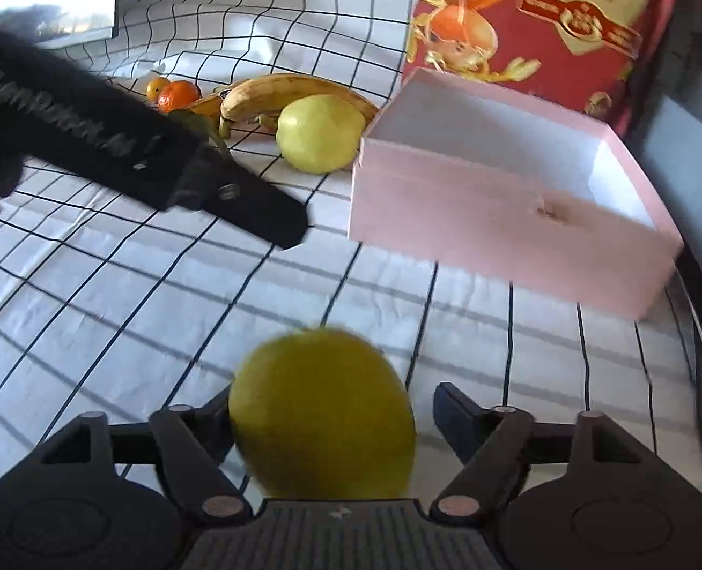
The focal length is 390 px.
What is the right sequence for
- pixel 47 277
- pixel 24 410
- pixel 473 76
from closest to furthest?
pixel 24 410, pixel 47 277, pixel 473 76

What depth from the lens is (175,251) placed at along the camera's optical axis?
0.733 ft

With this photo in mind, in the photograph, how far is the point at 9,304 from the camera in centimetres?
17.9

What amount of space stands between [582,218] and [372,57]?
0.352 m

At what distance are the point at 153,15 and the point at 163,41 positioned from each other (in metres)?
0.051

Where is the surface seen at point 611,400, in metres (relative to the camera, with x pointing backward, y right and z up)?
(-0.172, 0.138, -0.060)

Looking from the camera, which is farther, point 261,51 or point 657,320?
point 261,51

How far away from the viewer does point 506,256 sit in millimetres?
214

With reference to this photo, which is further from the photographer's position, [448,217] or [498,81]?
[498,81]

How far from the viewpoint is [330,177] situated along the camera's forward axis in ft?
0.970

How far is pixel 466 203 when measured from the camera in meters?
0.202

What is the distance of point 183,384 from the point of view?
16.2 centimetres

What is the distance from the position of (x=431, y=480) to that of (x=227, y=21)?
1.759 feet

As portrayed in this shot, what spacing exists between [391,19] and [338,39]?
72 mm

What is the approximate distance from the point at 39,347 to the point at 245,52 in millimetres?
415

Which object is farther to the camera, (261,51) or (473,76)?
(261,51)

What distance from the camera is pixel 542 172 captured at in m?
0.345

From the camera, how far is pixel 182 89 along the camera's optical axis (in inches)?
13.77

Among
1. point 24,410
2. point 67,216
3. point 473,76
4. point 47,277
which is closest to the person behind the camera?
point 24,410

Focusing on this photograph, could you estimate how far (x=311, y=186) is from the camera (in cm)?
28.4

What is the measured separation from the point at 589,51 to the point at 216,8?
44.8cm

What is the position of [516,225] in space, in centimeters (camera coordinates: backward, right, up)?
(-19.9, 8.8, 3.2)

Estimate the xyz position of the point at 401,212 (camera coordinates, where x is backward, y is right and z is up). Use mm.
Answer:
(-218, 28, 40)
